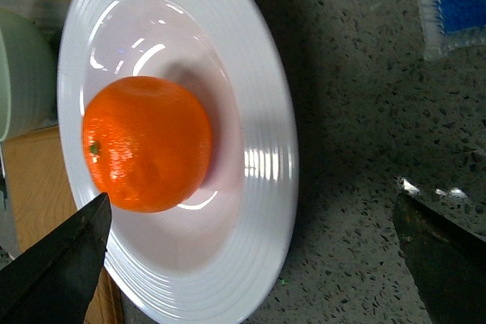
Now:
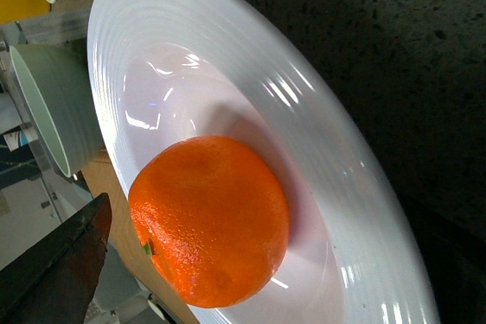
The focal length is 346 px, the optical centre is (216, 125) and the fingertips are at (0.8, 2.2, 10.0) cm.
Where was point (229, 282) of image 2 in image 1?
[158, 176]
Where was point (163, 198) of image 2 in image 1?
[117, 102]
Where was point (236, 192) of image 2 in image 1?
[177, 107]
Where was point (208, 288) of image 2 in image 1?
[140, 176]
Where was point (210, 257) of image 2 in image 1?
[147, 148]
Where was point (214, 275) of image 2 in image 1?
[147, 165]
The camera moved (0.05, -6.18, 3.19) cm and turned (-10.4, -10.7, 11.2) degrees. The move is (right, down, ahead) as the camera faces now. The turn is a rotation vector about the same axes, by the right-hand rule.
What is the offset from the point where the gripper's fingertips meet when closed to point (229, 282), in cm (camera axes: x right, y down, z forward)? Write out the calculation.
In image 1: (158, 176)
Lens distortion: small
Without the rotation = (158, 176) rotated by (10.4, 10.7, -11.2) degrees = (228, 117)
Parallax in y = 117 - 282 = -165 px
Pixels from centre = 117 - 125 = -8 px
Depth = (focal length · move down - pixels from centre · move ahead) / parallax = (346 · (-6.18) - (-8) · 3.19) / (-165) = (-2138.28 - (-25.52)) / (-165) = -2112.76 / (-165) = 12.8 cm
Right of the camera = (x - centre x) · depth / focal length = (229 - 216) · 12.8 / 346 = 0.5 cm
Down from the camera = (y - centre y) · depth / focal length = (282 - 125) · 12.8 / 346 = 5.8 cm
Offset = (right, down, depth) - fingertips = (0.5, 5.8, 12.8) - (0.8, 2.2, 10.0) = (-0.3, 3.6, 2.8) cm
If I closed now, would that point be between the fingertips? no
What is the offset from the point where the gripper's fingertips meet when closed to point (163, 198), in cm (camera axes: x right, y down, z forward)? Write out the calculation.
In image 1: (117, 102)
Lens distortion: small
Without the rotation = (117, 102) rotated by (10.4, 10.7, -11.2) degrees = (174, 53)
Parallax in y = 53 - 198 = -145 px
Pixels from centre = 53 - 125 = -72 px
Depth = (focal length · move down - pixels from centre · move ahead) / parallax = (346 · (-6.18) - (-72) · 3.19) / (-145) = (-2138.28 - (-229.68)) / (-145) = -1908.6 / (-145) = 13.2 cm
Right of the camera = (x - centre x) · depth / focal length = (163 - 216) · 13.2 / 346 = -2.0 cm
Down from the camera = (y - centre y) · depth / focal length = (198 - 125) · 13.2 / 346 = 2.8 cm
Offset = (right, down, depth) - fingertips = (-2.0, 2.8, 13.2) - (0.8, 2.2, 10.0) = (-2.8, 0.6, 3.2) cm
If I closed now, would that point be between the fingertips? no
